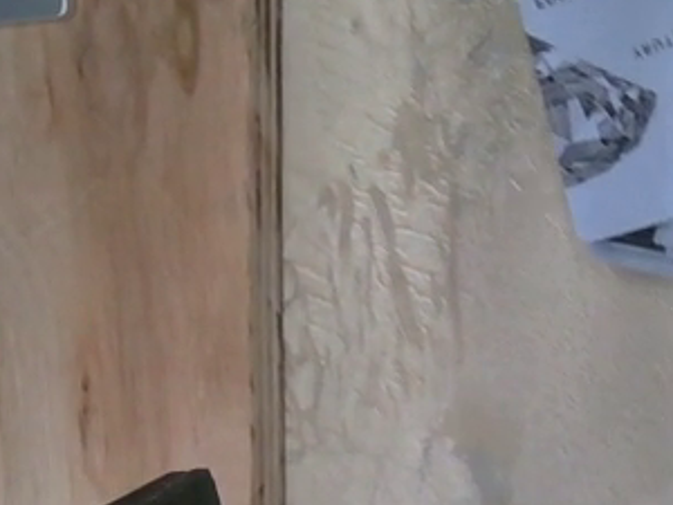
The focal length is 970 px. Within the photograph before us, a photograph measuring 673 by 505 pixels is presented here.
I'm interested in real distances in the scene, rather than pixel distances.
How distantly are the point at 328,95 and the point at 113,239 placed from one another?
7.3 centimetres

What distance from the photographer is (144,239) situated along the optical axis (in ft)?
0.893

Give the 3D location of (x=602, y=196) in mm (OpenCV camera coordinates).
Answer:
(52, -11, 184)

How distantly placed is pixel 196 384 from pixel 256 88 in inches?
3.06

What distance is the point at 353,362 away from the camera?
250 mm

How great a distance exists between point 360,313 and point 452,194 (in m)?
0.040

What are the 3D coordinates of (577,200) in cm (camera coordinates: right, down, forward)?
(4.8, -1.0, 18.8)

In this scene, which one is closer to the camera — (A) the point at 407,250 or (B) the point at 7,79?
(A) the point at 407,250

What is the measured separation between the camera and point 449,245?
23.3cm

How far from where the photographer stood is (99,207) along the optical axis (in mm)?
281

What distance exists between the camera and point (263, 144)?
25.5 centimetres

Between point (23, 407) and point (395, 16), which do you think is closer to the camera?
point (395, 16)

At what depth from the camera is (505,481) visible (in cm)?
22.5

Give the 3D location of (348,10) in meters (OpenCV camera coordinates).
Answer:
(0.004, -0.059, 0.248)

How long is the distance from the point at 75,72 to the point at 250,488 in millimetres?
121

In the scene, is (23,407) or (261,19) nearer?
(261,19)

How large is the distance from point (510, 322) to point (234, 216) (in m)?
0.076

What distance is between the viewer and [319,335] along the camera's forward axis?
0.256 m

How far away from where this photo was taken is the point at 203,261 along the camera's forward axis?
0.261m

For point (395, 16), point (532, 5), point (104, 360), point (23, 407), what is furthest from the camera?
point (23, 407)

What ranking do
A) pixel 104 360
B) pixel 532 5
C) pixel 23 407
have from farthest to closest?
1. pixel 23 407
2. pixel 104 360
3. pixel 532 5

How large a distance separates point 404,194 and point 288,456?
79mm

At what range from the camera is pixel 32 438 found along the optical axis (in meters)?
0.301
